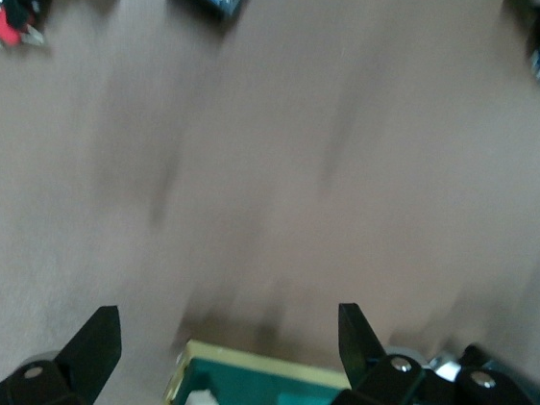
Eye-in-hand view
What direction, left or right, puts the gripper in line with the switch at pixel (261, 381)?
right

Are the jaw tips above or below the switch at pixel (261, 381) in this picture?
above

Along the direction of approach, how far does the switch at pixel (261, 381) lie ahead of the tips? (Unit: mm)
47mm

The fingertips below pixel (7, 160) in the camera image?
yes

